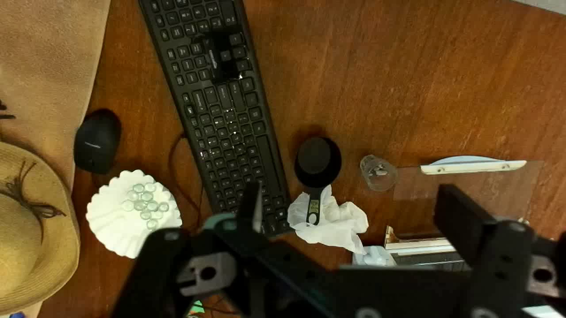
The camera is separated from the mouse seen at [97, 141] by 0.496 m.
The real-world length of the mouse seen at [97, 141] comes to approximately 0.105 m.
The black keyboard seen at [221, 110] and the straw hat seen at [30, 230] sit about 0.353 m from each other.
